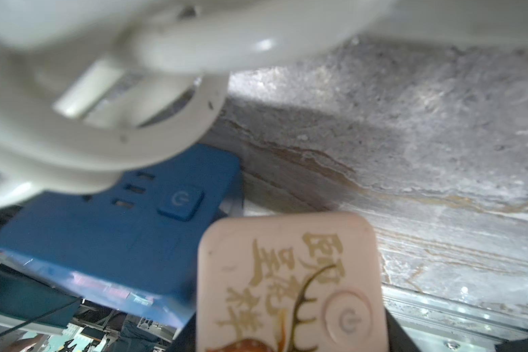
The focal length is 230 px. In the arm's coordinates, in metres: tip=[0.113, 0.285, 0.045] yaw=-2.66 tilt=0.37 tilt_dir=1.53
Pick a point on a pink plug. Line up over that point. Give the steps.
Pink plug: at (288, 294)
Spot straight below the gripper: (312, 218)
Gap right in the image ~ -0.001 m
Gap up in the image ~ 0.037 m, after correcting for the viewing angle (in raw pixels, the point is below the landing spot)
Image right, in the arm's axes = (cos(yaw), sin(yaw)) = (cos(-2.66), sin(-2.66)) = (-0.886, -0.463)
Image up, in the arm's axes = (-sin(yaw), cos(yaw)) = (0.463, -0.886)
Move = gap right * image right + gap up * image up = -0.001 * (-0.886, -0.463) + 0.037 * (0.463, -0.886) = (0.018, -0.032) m
New position = tip + move = (0.113, 0.285) + (0.018, -0.032) = (0.131, 0.253) m
Distance to move = sqrt(0.018**2 + (-0.032)**2) = 0.037 m
Lined up before moving (within 0.02 m)? 0.037 >= 0.02, so no
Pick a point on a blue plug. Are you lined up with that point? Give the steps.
Blue plug: at (120, 231)
Spot straight below the gripper: (312, 218)
Gap right in the image ~ -0.060 m
Gap up in the image ~ 0.039 m, after correcting for the viewing angle (in raw pixels, the point is below the landing spot)
Image right, in the arm's axes = (cos(yaw), sin(yaw)) = (cos(-2.66), sin(-2.66)) = (-0.886, -0.463)
Image up, in the arm's axes = (-sin(yaw), cos(yaw)) = (0.463, -0.886)
Move = gap right * image right + gap up * image up = -0.060 * (-0.886, -0.463) + 0.039 * (0.463, -0.886) = (0.071, -0.007) m
New position = tip + move = (0.113, 0.285) + (0.071, -0.007) = (0.184, 0.278) m
Distance to move = sqrt(0.071**2 + (-0.007)**2) = 0.071 m
Lined up (within 0.02 m)? 0.071 >= 0.02, so no
